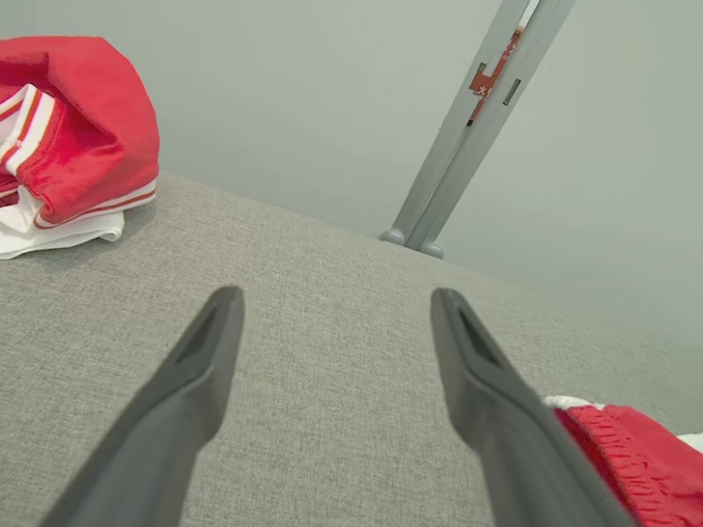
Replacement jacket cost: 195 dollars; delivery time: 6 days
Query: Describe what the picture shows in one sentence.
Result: Two gripper fingers reach over a grey textured surface with red and white cloth items at the left and lower right, in front of a pale wall panel with a grey upright.
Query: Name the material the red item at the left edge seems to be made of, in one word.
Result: Fabric
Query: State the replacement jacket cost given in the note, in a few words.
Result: 195 dollars
Query: Measure point x=329, y=122 to the metal post @ x=486, y=99, straight line. [centimeters] Digits only.
Result: 20.9
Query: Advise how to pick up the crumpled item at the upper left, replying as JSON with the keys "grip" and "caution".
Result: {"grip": "pinch a raised fold and lift slowly", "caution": "it is soft and may unfold or drag as it is lifted"}
